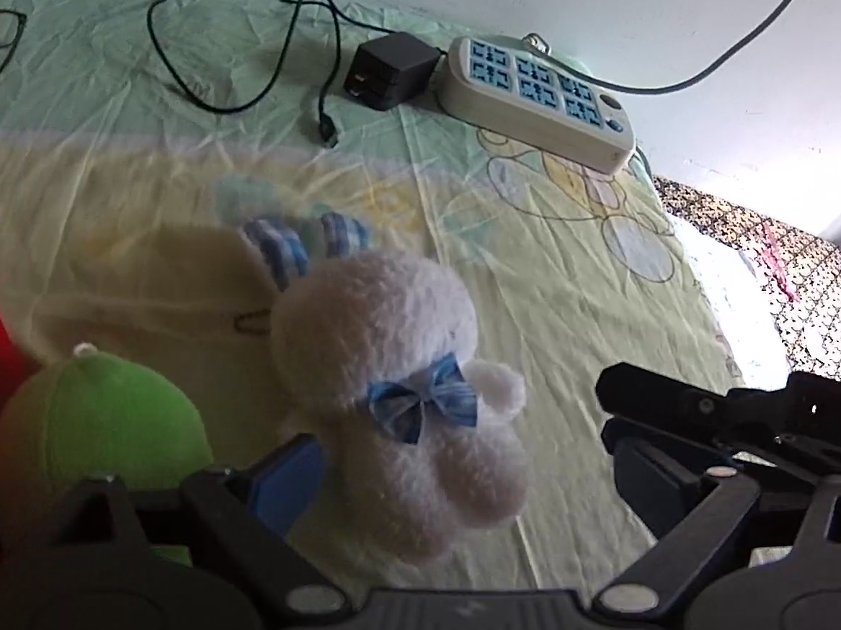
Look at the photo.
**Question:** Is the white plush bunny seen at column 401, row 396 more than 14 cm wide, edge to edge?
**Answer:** Nope.

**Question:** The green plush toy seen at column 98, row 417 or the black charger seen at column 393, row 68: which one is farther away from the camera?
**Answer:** black charger

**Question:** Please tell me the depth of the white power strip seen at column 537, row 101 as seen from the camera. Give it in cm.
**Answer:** 38.9

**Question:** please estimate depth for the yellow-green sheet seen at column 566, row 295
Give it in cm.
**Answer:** 32.2

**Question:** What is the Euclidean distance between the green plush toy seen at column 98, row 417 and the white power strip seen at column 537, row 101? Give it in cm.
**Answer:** 36.7

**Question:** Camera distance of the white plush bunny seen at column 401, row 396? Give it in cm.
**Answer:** 18.4

